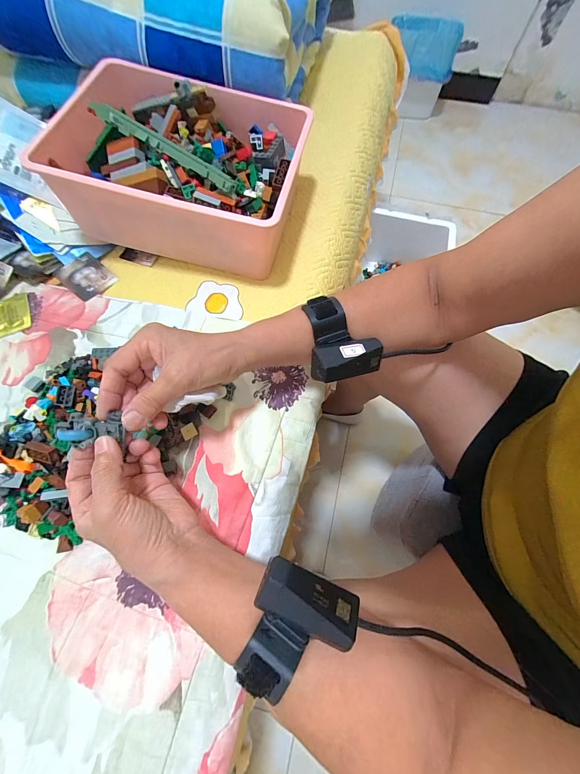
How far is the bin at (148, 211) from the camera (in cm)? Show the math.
Opposite edges: (32, 141), (291, 206)
Physical size: about 39.1 cm
Size in pixels = sqrt((291 - 32)^2 + (206 - 141)^2) = 267 px
Focal length: about 290 px
Depth = focal length * physical size / size in pixels = 290 * 39.1 / 267 = 42.5 cm
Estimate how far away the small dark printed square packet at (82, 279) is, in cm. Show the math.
Opposite edges: (71, 262), (102, 294)
Physical size: about 6.4 cm
Size in pixels = sqrt((102 - 71)^2 + (294 - 262)^2) = 45 px
Depth = focal length * physical size / size in pixels = 290 * 6.4 / 45 = 41.2 cm
